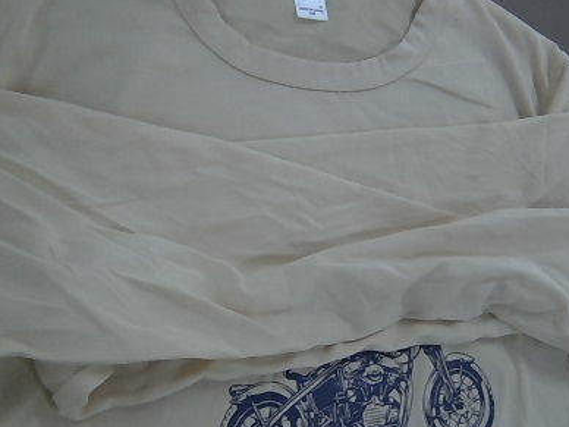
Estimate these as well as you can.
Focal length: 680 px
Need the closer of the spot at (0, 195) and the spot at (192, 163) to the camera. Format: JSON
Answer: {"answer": "spot at (0, 195)"}
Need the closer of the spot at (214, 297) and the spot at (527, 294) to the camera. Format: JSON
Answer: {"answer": "spot at (214, 297)"}
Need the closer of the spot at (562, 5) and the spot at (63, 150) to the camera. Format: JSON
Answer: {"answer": "spot at (63, 150)"}
